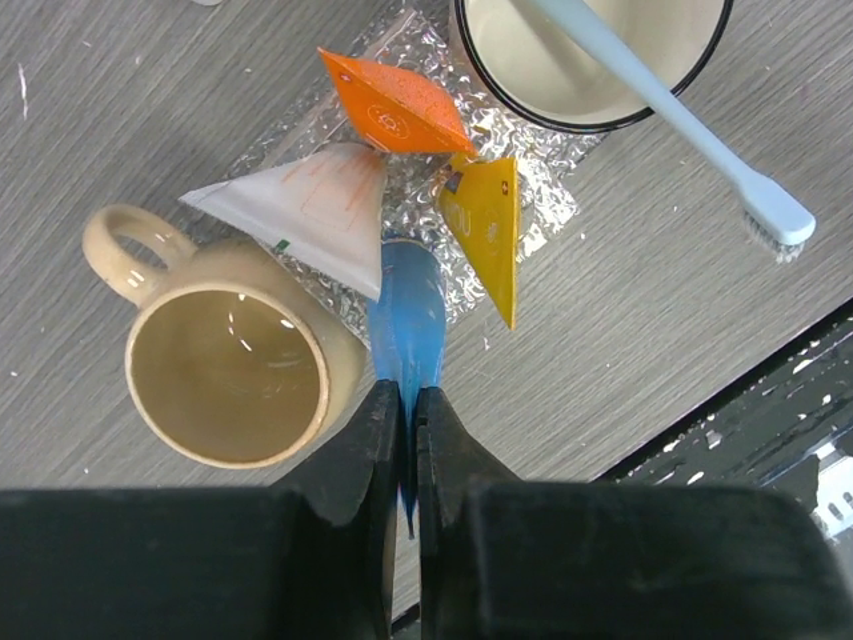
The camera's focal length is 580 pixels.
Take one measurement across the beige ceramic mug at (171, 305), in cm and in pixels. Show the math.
Actual size ≈ 12.7 cm
Endpoints: (87, 228), (314, 438)
Size in the image = sqrt((314 - 87)^2 + (438 - 228)^2) = 309 px
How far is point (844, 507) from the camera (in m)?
0.36
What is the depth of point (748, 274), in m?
0.31
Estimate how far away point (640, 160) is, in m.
0.29
